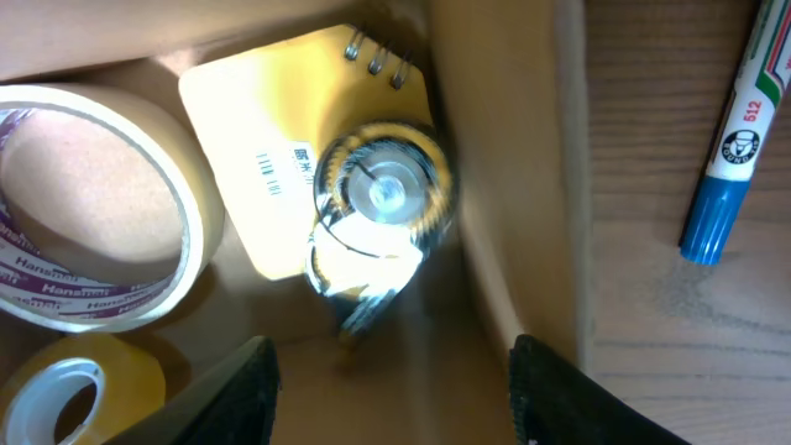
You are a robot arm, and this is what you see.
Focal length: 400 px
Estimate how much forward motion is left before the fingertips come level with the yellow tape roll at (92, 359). 0.036 m forward.
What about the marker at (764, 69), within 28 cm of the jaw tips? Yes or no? yes
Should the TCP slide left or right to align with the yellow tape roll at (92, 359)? Left, as far as I can tell.
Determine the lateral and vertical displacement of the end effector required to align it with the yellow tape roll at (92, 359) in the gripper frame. Move 0.107 m left and 0.033 m down.
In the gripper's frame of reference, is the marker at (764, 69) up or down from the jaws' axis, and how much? Go 0.061 m up.
